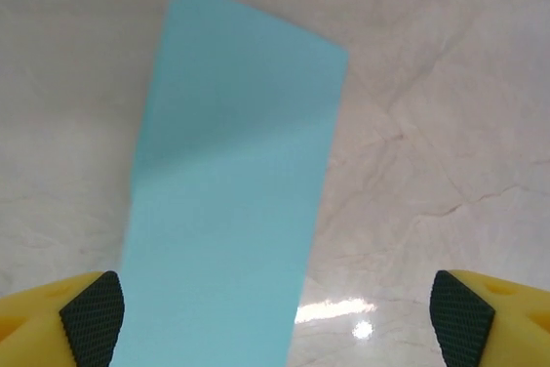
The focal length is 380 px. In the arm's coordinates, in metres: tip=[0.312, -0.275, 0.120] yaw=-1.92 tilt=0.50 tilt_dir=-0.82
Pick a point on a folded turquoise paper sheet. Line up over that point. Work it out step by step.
Folded turquoise paper sheet: pixel (230, 214)
Going straight down, the gripper lands at: (225, 212)
Offset right in the picture ≈ 0.003 m
Offset up in the picture ≈ -0.001 m
Picture right, in the arm's axes = (cos(yaw), sin(yaw)) = (cos(-1.92), sin(-1.92)) = (-0.342, -0.940)
Picture up, in the arm's axes = (-sin(yaw), cos(yaw)) = (0.940, -0.342)
Move = offset right × picture right + offset up × picture up = 0.003 × (-0.342, -0.940) + (-0.001) × (0.940, -0.342) = (-0.002, -0.002) m
Target = tip + move = (0.312, -0.275) + (-0.002, -0.002) = (0.310, -0.277) m
Distance to move = √((-0.002)² + (-0.002)²) = 0.003 m
Lined up before the move (within 0.02 m)? 0.003 < 0.02, so yes
